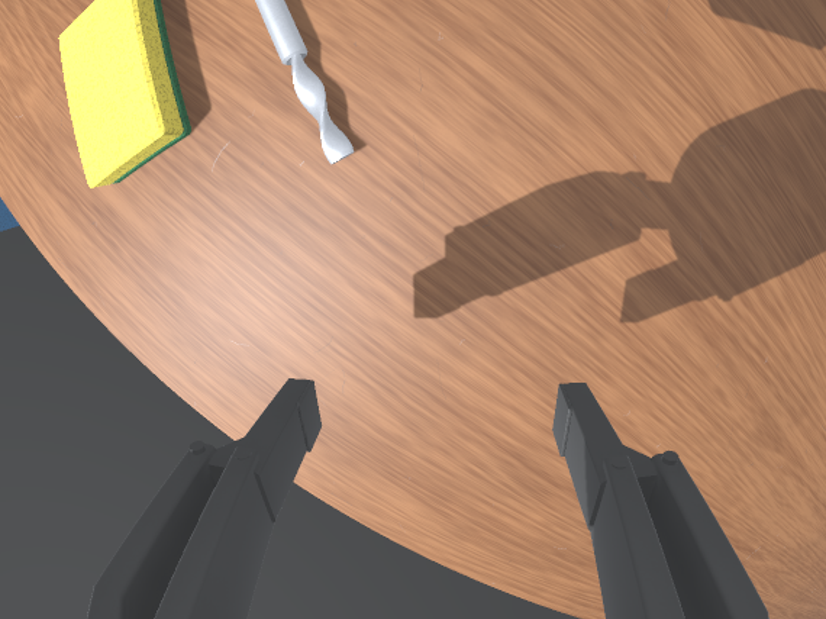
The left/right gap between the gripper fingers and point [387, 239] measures 23mm to the left.
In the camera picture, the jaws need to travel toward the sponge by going up.
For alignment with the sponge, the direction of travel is left.
